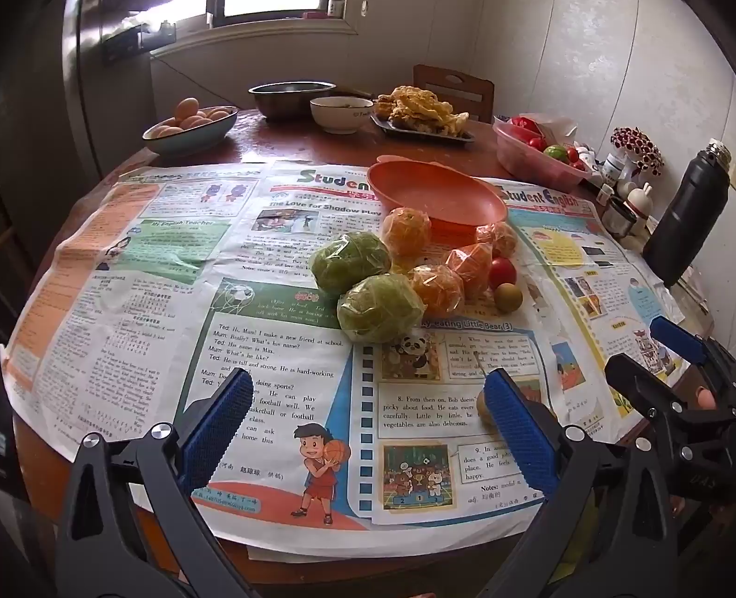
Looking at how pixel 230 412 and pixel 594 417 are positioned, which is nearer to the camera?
pixel 230 412

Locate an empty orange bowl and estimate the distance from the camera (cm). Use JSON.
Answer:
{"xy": [437, 193], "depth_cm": 32.4}

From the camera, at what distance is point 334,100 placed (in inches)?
18.10

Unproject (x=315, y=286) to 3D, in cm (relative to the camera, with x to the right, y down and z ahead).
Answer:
(-3.8, -0.9, 21.0)

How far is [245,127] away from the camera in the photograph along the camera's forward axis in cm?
46.7

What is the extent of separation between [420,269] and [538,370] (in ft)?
0.383

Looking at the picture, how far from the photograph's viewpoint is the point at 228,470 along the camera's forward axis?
4.70 inches

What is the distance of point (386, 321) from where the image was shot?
15.8cm

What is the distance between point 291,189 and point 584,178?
65.6 cm

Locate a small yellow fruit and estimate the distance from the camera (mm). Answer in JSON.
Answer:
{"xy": [508, 298], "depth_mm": 206}

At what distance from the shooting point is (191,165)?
0.343 metres

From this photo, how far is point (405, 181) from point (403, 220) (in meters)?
0.131

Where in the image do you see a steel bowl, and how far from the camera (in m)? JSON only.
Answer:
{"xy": [290, 95], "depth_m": 0.429}

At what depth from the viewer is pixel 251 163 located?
0.332 m

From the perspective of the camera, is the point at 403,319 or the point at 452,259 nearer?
the point at 403,319

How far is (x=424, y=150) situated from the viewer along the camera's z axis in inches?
17.26

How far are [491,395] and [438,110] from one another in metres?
0.563

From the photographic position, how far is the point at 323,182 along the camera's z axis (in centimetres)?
30.6

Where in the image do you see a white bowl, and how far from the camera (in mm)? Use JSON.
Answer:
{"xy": [341, 114], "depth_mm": 403}

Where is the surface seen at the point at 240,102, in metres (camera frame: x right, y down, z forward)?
(-0.558, -0.858, 0.949)

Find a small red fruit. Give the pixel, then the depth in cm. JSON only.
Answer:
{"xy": [502, 272], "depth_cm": 21.9}

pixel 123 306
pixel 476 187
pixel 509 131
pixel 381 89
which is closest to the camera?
pixel 123 306
